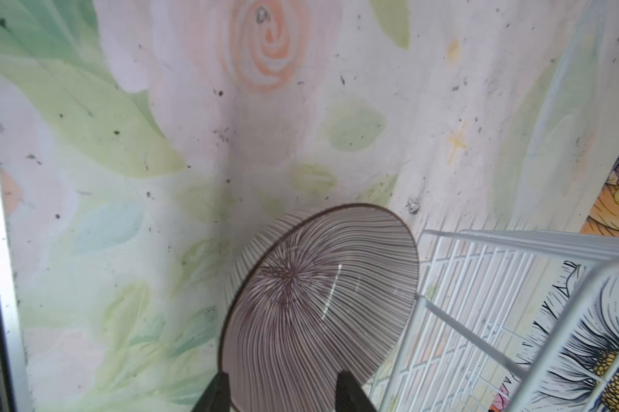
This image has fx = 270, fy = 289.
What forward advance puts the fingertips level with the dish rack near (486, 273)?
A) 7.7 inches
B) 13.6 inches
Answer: A) 7.7 inches
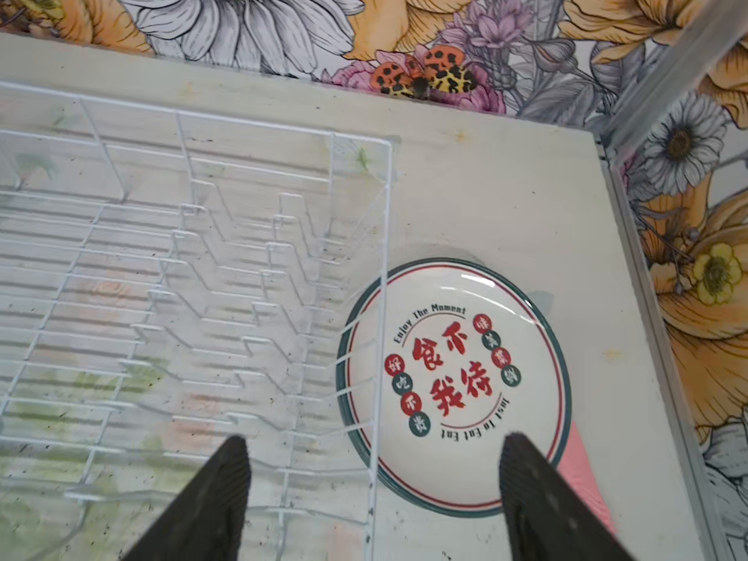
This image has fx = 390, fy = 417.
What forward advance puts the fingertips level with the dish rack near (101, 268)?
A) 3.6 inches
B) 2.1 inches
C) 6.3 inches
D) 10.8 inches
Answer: D) 10.8 inches
